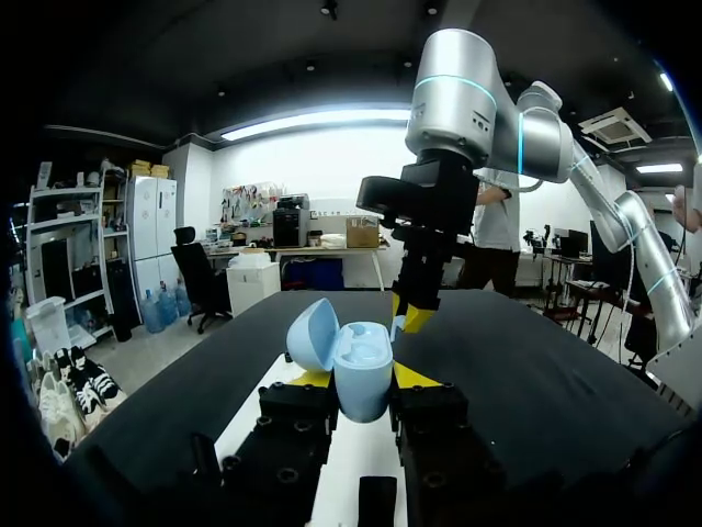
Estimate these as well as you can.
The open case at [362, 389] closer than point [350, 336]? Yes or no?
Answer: Yes.
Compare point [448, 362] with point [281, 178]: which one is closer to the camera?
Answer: Point [448, 362].
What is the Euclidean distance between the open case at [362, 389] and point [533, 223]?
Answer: Around 3.63 m.
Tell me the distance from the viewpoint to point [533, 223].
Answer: Around 2.67 m.
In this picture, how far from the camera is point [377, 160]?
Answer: Around 2.83 m.
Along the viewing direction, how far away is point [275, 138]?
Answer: Around 2.86 m.
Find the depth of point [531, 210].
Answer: Around 2.65 m.
